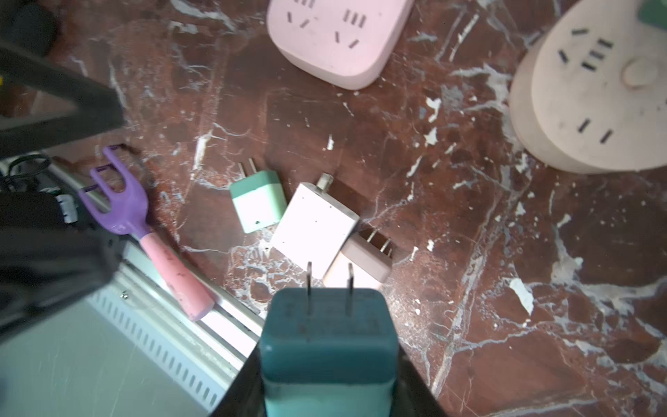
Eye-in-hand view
The spot at x=593, y=369 is how far from the camera? Measure in m. Tell me briefly. Answer: 0.173m.
For the log: distance between the spot at x=593, y=369 and the spot at x=384, y=334? Measure in m. Tell me briefly. Answer: Looks like 0.224m.
Report the depth value at the dark teal plug seen at x=328, y=335. Measure in m. Tell me briefly. Answer: Somewhere near 0.066m.
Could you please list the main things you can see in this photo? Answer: Plugs and adapters, a purple and pink fork-like tool, round and pink socket units, a marbled surface, dark gripper parts
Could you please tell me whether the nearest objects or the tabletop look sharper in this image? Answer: The tabletop looks sharper
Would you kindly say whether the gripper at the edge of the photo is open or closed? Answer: The gripper's dark fingers at the left appear to be open.
how far between the dark teal plug seen at x=328, y=335 and the spot at x=280, y=216
Measure in m. Tell me briefly. Answer: Looks like 0.147m.
